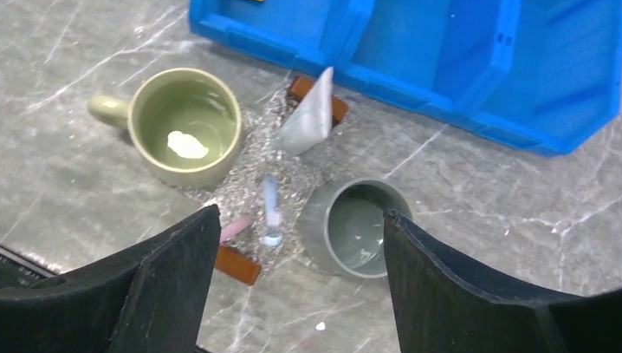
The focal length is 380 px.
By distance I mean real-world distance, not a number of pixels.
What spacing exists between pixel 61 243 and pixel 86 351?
0.363 meters

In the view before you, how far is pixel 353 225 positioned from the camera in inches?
16.76

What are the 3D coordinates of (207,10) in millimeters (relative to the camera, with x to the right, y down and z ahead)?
(-103, -164, 368)

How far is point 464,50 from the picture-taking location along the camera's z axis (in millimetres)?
424

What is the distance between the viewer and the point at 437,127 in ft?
1.550

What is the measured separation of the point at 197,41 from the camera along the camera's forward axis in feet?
1.365

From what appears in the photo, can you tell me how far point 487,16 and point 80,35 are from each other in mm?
433

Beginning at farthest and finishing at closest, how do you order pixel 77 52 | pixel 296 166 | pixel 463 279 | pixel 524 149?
pixel 524 149 > pixel 77 52 > pixel 296 166 > pixel 463 279

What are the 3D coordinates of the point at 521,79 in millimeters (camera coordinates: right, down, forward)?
(288, -132, 505)

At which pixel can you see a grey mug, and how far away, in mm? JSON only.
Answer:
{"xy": [356, 227], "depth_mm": 426}

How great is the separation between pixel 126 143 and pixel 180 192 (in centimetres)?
7.4

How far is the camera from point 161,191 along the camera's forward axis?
15.35 inches

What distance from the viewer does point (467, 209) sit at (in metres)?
0.469

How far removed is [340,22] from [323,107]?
0.135 meters

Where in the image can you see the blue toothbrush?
(271, 210)

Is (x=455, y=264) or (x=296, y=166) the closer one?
(x=455, y=264)

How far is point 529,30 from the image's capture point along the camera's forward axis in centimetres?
51.8

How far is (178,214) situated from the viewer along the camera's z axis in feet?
1.283

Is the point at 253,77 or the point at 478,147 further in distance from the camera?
the point at 478,147
